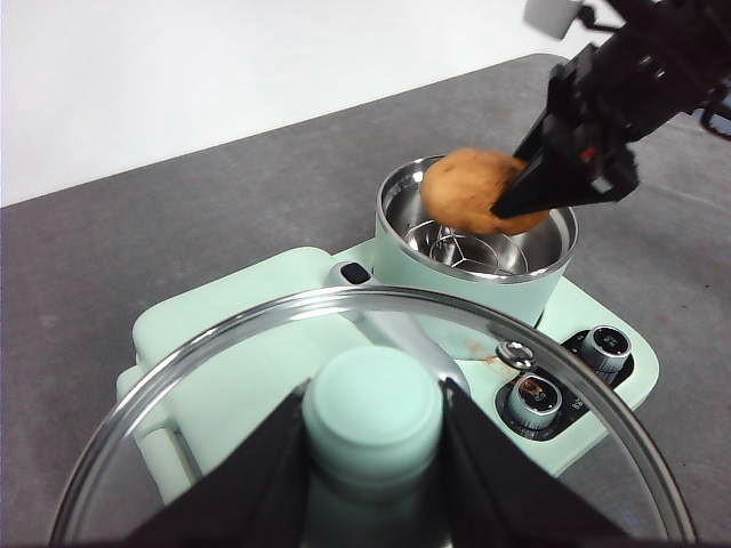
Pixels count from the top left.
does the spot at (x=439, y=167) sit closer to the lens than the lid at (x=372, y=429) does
no
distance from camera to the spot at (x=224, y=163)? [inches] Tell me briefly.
The spot at (x=224, y=163) has a depth from the camera of 26.6 inches.
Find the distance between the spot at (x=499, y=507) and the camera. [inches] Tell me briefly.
In camera coordinates, the spot at (x=499, y=507) has a depth of 2.9 inches.
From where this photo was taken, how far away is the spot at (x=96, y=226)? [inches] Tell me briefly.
The spot at (x=96, y=226) is at a depth of 22.5 inches.
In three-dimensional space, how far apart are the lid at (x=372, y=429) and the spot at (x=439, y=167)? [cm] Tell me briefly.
Measured in 3D, the distance from the lid at (x=372, y=429) to the spot at (x=439, y=167) is 32.7 centimeters.
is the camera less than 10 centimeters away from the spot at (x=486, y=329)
no
